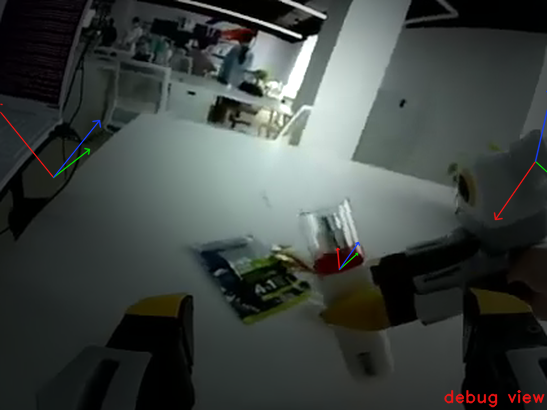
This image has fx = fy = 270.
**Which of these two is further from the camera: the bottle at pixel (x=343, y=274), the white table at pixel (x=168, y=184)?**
white table

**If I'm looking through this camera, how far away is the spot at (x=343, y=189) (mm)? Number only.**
877

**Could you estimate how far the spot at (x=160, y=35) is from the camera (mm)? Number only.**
4511

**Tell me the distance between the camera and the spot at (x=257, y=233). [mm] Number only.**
508

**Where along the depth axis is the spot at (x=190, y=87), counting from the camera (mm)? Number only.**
2153

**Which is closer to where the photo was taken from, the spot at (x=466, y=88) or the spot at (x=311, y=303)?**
spot at (x=311, y=303)

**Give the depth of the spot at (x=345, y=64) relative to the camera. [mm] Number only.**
2625

